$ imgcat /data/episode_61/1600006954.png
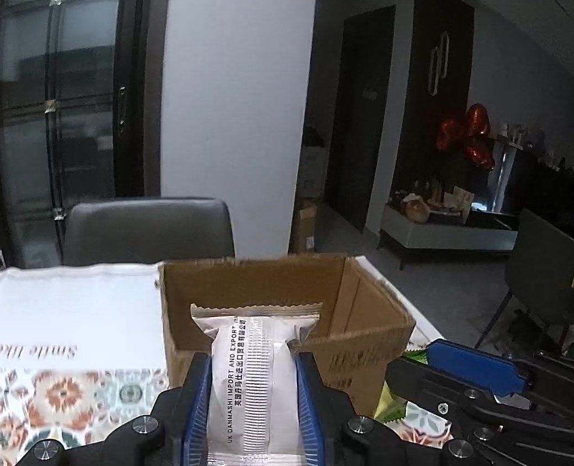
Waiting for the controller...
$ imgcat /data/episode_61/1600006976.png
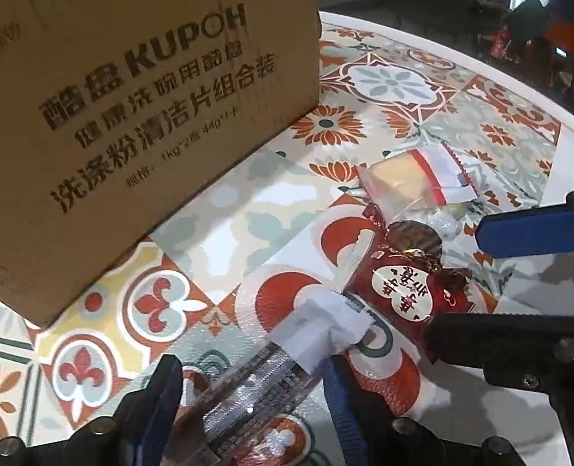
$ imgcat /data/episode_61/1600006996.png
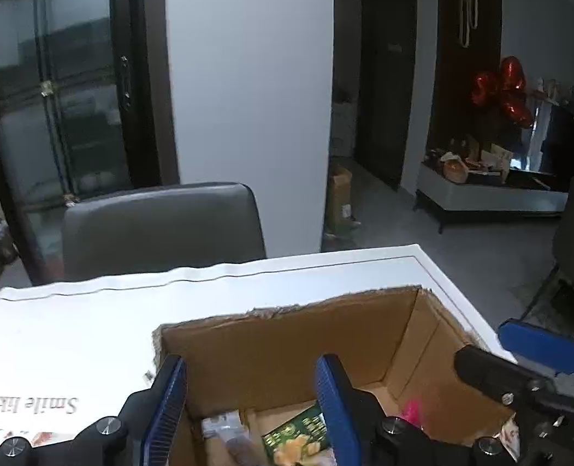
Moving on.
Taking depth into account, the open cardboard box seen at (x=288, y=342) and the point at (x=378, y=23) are 3.2m apart.
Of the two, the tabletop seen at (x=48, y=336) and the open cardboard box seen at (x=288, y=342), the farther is the tabletop.
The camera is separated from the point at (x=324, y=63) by 1.2m.
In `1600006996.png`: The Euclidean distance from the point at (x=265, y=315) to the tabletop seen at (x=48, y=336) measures 0.4m.
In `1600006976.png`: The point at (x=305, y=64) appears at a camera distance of 0.2m.
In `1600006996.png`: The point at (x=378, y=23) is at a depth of 2.6m.
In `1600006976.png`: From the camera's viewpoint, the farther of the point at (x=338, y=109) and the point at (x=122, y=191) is the point at (x=338, y=109).
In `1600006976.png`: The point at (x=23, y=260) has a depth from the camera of 0.1m.
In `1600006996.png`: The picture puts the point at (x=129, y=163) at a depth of 1.2m.
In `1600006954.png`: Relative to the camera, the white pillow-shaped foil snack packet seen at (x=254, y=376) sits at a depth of 0.1m.
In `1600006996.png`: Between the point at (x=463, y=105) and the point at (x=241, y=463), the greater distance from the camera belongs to the point at (x=463, y=105).
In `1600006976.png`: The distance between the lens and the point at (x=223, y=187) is 0.2m.
